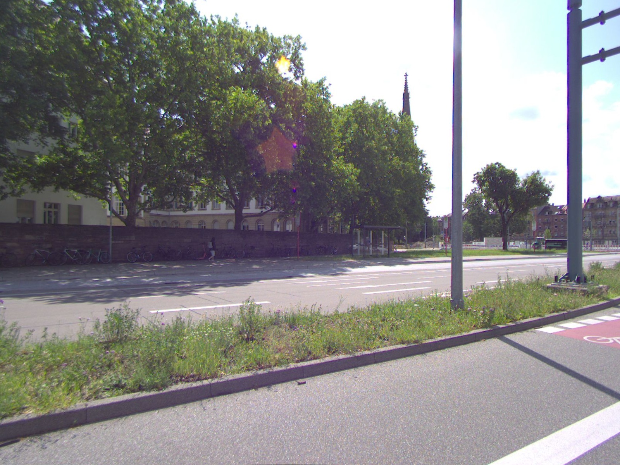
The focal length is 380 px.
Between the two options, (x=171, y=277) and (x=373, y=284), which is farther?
(x=171, y=277)

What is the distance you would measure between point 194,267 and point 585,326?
1690 cm

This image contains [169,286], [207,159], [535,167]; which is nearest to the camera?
[169,286]

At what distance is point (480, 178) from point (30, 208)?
161ft

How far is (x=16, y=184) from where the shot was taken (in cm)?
2259

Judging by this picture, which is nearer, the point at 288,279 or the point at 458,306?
the point at 458,306

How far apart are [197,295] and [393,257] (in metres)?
20.8

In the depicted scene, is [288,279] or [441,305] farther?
[288,279]

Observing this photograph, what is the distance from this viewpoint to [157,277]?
55.2 ft

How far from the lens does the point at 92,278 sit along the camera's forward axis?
1604 cm

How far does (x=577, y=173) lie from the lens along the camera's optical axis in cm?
1044

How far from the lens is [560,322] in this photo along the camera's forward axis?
6863 mm

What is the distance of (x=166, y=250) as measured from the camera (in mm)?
25408

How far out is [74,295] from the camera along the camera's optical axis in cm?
1079

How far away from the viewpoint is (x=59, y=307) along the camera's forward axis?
28.0ft

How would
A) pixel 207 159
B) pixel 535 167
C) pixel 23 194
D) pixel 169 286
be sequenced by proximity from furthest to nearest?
pixel 535 167
pixel 23 194
pixel 207 159
pixel 169 286

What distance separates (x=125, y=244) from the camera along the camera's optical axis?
23.6 meters

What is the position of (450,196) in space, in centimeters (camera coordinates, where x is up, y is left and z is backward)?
(67, -270, -750)

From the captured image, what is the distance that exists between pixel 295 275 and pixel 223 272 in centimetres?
380

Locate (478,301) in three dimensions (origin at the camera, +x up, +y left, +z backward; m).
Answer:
(-1.25, -3.18, -7.36)

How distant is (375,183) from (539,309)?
33.2 metres

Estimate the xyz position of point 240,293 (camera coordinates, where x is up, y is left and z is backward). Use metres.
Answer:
(-1.71, 2.06, -11.11)

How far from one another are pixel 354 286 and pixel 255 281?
4.22m
